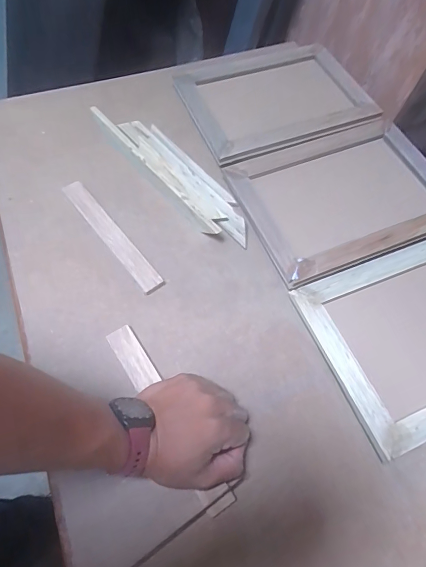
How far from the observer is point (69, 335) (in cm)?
43.7

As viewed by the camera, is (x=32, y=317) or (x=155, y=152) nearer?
(x=32, y=317)

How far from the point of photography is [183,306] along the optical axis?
45.8 centimetres

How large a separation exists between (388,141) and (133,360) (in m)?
0.52

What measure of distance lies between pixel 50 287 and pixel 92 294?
5.3 cm

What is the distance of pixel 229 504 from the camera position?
1.199ft

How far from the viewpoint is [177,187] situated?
1.669 feet

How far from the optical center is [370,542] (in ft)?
1.18

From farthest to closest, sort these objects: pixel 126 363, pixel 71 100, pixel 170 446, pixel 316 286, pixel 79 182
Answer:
pixel 71 100, pixel 79 182, pixel 316 286, pixel 126 363, pixel 170 446

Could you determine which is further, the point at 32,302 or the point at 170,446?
the point at 32,302

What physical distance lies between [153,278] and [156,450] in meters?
0.20

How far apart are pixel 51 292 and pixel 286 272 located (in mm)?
293

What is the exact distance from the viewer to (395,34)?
23.79 inches

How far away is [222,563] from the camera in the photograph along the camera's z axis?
344 millimetres

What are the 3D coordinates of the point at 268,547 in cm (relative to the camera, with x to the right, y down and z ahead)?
(5.3, 25.1, 35.4)

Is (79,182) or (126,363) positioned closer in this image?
(126,363)

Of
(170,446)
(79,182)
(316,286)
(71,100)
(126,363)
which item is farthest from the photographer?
(71,100)

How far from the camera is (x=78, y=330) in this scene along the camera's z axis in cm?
44.1

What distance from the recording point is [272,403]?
419 millimetres

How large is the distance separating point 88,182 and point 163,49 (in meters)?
0.63

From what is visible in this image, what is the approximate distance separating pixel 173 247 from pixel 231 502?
0.30 metres

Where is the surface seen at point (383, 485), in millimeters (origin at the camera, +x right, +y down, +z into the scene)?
(176, 209, 384)

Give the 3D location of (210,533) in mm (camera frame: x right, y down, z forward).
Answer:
(-3, 239, 355)
